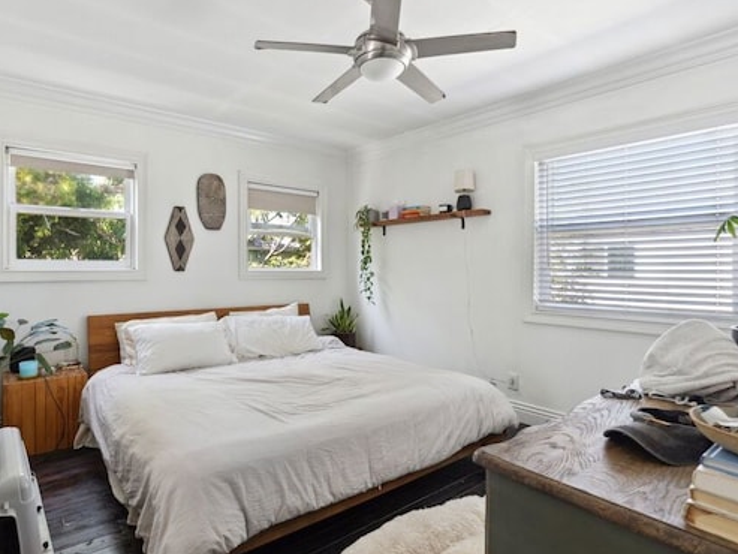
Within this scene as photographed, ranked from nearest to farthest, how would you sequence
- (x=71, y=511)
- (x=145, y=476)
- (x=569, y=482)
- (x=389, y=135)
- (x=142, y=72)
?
(x=569, y=482)
(x=145, y=476)
(x=71, y=511)
(x=142, y=72)
(x=389, y=135)

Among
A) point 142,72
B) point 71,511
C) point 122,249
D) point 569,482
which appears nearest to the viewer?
point 569,482

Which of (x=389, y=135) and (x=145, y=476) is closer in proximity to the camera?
(x=145, y=476)

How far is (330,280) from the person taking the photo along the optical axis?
16.1ft

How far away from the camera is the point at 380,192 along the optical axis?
15.5 ft

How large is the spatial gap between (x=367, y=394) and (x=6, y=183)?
297 cm

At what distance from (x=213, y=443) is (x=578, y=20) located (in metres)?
2.78

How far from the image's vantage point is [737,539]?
605 mm

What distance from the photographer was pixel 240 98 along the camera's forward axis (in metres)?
3.41

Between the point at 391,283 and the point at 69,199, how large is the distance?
295 centimetres

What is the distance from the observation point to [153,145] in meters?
3.67

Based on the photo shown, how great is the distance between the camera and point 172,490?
63.2 inches

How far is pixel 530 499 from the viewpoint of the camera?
77 cm

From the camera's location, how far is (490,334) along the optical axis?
3.80 metres

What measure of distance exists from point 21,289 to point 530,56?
12.5 ft

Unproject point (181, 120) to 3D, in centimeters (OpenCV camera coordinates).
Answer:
(-164, -137, 377)

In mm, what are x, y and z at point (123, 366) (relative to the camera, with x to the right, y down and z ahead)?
(-1815, 657, 3148)

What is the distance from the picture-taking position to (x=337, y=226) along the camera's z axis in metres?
4.99

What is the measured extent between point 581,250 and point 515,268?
488 millimetres

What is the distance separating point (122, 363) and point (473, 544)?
279 centimetres

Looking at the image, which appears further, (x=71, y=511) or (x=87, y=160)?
(x=87, y=160)

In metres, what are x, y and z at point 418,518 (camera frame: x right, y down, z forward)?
(0.21, 1.05, 1.95)

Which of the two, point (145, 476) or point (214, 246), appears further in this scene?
point (214, 246)
